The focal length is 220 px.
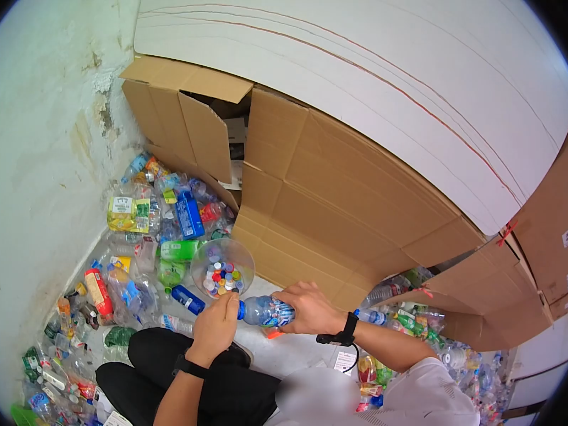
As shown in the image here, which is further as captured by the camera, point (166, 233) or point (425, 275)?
point (425, 275)

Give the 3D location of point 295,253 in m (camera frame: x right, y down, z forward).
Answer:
(0.050, 0.168, 0.895)

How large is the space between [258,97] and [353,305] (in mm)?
916

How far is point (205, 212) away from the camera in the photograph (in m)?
0.793

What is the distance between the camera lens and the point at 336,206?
25.48 inches

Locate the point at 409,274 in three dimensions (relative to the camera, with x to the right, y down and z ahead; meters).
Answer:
(0.697, 0.332, 1.027)

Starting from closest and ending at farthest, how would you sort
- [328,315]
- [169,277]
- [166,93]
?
[328,315] < [166,93] < [169,277]

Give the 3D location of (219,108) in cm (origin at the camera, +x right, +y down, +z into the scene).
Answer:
(-22.1, -36.9, 67.8)

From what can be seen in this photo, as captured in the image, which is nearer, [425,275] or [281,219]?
[281,219]

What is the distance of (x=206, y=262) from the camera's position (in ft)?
2.814

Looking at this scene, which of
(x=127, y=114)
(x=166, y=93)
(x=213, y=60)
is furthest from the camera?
(x=213, y=60)

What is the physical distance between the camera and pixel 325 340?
39.0cm

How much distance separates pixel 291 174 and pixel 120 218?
2.200ft

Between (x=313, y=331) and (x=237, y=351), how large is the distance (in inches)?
18.43

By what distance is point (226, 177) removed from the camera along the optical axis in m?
0.611

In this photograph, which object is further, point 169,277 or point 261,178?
point 169,277

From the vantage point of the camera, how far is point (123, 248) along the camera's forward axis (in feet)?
2.329

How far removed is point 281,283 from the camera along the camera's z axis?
92.7 cm

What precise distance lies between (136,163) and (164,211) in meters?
0.247

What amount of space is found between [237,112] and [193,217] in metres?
0.415

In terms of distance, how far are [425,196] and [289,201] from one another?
0.428 meters

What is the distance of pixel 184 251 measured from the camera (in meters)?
0.723

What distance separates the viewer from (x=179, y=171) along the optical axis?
0.813 meters
